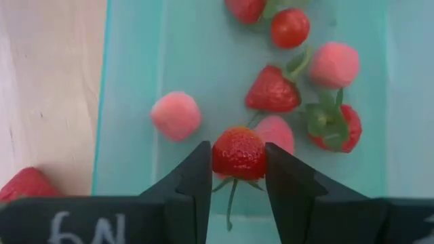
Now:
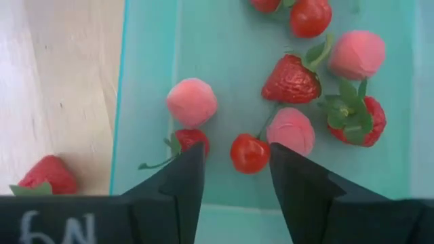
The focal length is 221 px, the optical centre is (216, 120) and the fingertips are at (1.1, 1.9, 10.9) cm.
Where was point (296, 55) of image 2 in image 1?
[277, 66]
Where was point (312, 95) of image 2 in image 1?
[293, 104]
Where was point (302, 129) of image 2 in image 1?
[283, 138]
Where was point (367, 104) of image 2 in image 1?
[344, 112]
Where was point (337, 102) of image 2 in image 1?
[316, 111]
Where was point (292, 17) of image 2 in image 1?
[273, 29]
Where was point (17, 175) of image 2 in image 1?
out of view
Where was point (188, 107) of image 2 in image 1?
[173, 121]
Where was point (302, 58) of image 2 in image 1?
[282, 69]
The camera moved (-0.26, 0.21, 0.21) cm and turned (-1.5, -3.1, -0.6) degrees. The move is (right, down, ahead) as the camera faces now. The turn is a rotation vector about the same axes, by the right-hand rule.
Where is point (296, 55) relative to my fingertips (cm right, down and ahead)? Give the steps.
In image 1: (277, 66)
Lens distortion: small
With the camera's turn undone = (277, 66) rotated by (1.5, 3.1, 0.6) degrees = (291, 60)
Disparity in x = 291 - 296 = -5 px, too small to triangulate
Depth by eye ≈ 13.5 cm
Right of the camera = (x - centre x) · depth / focal length = (296 - 216) · 13.5 / 221 = 4.9 cm
Down from the camera = (y - centre y) · depth / focal length = (55 - 120) · 13.5 / 221 = -4.0 cm
From the fingertips = (right, down, depth) - fingertips = (4.9, -4.0, 13.5) - (1.1, 1.9, 10.9) = (3.8, -5.9, 2.6) cm
Between the fingers? no
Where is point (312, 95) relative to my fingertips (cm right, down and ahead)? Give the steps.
In image 1: (293, 104)
Lens distortion: small
With the camera's turn undone = (293, 104) rotated by (1.5, 3.1, 0.6) degrees = (307, 99)
Disparity in x = 307 - 312 = -5 px, too small to triangulate
Depth by eye ≈ 13.1 cm
Right of the camera = (x - centre x) · depth / focal length = (312 - 216) · 13.1 / 221 = 5.7 cm
Down from the camera = (y - centre y) · depth / focal length = (95 - 120) · 13.1 / 221 = -1.5 cm
From the fingertips = (right, down, depth) - fingertips = (5.7, -1.5, 13.1) - (1.1, 1.9, 10.9) = (4.6, -3.4, 2.2) cm
Between the fingers? no
